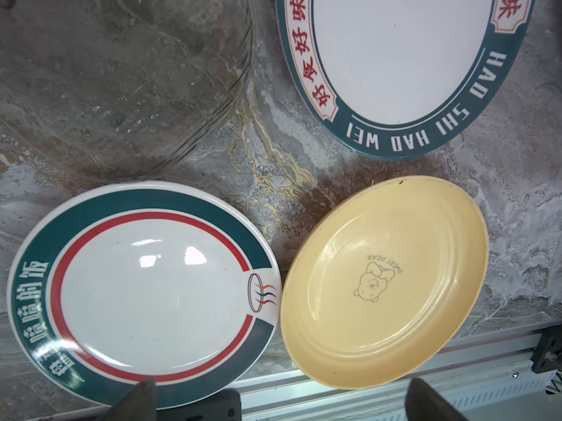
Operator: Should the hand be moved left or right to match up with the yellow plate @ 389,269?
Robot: right
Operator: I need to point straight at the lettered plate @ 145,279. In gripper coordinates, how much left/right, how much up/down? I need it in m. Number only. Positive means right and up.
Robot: -0.100, -0.033
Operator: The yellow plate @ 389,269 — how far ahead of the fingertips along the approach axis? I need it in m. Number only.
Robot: 0.161
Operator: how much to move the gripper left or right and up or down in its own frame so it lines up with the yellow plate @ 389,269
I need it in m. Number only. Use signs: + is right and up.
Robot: 0.106, -0.057
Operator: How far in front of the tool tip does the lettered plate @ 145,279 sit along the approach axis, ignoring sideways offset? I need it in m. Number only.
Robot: 0.113
